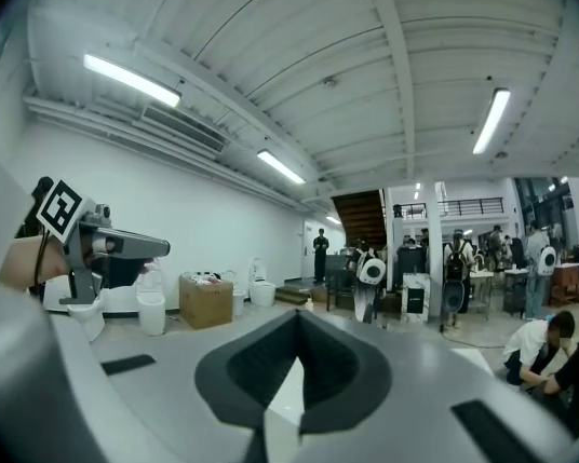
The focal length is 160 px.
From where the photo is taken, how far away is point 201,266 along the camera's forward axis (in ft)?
8.283

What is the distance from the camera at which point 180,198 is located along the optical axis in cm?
230.9

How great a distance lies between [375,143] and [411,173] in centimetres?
96.2

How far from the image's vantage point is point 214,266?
2700 mm

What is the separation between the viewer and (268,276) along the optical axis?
3643mm

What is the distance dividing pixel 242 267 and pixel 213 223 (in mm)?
1005

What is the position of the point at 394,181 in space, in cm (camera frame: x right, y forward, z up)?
(198.7, 266.3, 93.9)

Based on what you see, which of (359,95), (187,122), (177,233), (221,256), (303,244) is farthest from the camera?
(303,244)

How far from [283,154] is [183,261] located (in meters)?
2.352

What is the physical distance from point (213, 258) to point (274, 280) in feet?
5.247

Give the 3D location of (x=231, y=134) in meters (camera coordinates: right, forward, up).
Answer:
(-0.844, 2.073, 1.377)

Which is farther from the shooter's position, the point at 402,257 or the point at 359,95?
the point at 402,257

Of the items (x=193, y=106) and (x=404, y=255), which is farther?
(x=404, y=255)

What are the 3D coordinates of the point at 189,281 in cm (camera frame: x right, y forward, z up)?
(-133.7, 198.5, -66.6)

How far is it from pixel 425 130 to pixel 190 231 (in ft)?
12.293

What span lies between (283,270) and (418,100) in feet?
13.295

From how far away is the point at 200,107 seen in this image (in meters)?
1.569

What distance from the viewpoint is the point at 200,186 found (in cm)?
255.0

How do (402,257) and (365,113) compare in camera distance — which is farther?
(402,257)

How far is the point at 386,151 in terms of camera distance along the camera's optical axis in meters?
2.194

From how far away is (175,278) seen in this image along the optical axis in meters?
2.193

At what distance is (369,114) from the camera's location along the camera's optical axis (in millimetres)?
1559

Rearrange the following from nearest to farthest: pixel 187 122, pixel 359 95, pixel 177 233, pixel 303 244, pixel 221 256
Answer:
pixel 359 95, pixel 187 122, pixel 177 233, pixel 221 256, pixel 303 244
